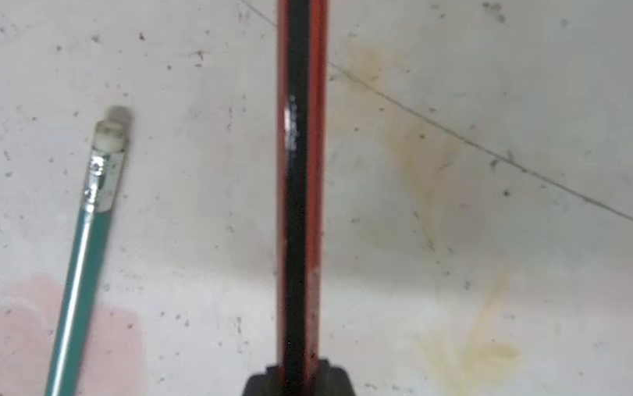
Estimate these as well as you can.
Taking depth into account, the surface at <439, 127> and the surface at <587, 1> are 0.042 m apart.
Of the surface at <52, 371> and the surface at <587, 1>, the one nearer the lens is the surface at <587, 1>.
The camera sees the surface at <552, 38> at a depth of 0.120 m.
